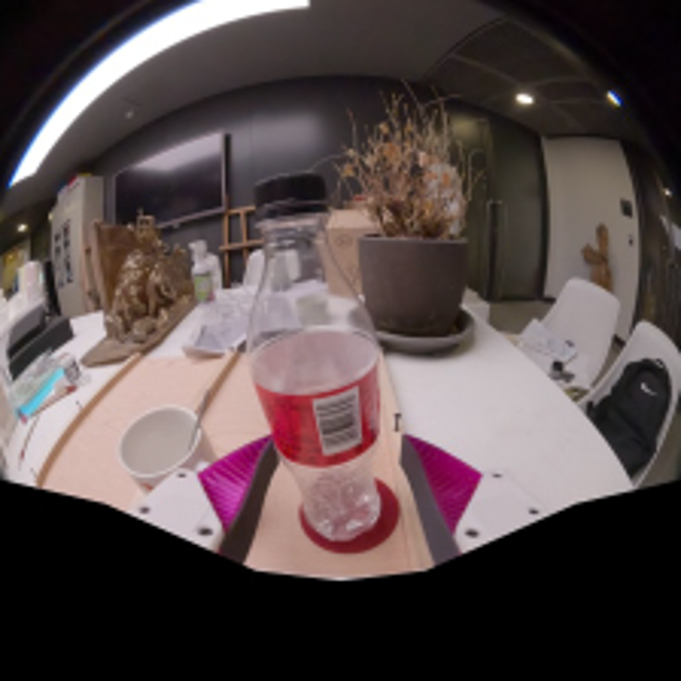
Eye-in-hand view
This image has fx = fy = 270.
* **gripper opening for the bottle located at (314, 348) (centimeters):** 5
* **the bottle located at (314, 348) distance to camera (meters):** 0.10
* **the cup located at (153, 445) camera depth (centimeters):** 20
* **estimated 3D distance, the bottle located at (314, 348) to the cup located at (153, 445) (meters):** 0.22
